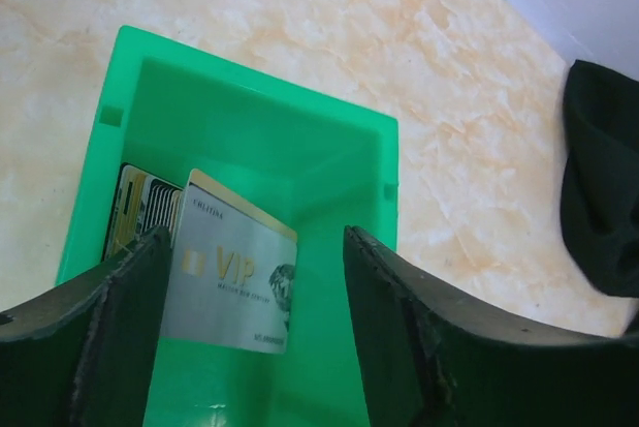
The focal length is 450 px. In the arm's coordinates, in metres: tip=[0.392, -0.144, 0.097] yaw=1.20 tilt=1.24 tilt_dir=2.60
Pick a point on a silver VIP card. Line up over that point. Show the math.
Silver VIP card: pixel (233, 251)
Where the gripper would land: (224, 249)
Offset right in the image: about 0.005 m
Offset up in the image: about 0.000 m
Image right, in the arm's axes = (cos(yaw), sin(yaw)) = (cos(1.20), sin(1.20)) = (0.362, 0.932)
Image up, in the arm's axes = (-sin(yaw), cos(yaw)) = (-0.932, 0.362)
Move = offset right * image right + offset up * image up = 0.005 * (0.362, 0.932) + 0.000 * (-0.932, 0.362) = (0.002, 0.005) m
Target = tip + move = (0.392, -0.144) + (0.002, 0.005) = (0.394, -0.139) m
Distance to move = sqrt(0.002^2 + 0.005^2) = 0.005 m
Lined up before the move (within 0.02 m)? 0.005 < 0.02, so yes
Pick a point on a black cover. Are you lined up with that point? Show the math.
Black cover: pixel (622, 188)
Where the gripper would land: (224, 249)
Offset right in the image: about 0.321 m
Offset up in the image: about 0.070 m
Image right, in the arm's axes = (cos(yaw), sin(yaw)) = (cos(1.20), sin(1.20)) = (0.362, 0.932)
Image up, in the arm's axes = (-sin(yaw), cos(yaw)) = (-0.932, 0.362)
Move = offset right * image right + offset up * image up = 0.321 * (0.362, 0.932) + 0.070 * (-0.932, 0.362) = (0.051, 0.325) m
Target = tip + move = (0.392, -0.144) + (0.051, 0.325) = (0.443, 0.181) m
Distance to move = sqrt(0.051^2 + 0.325^2) = 0.329 m
Lined up (within 0.02 m)? 0.329 >= 0.02, so no
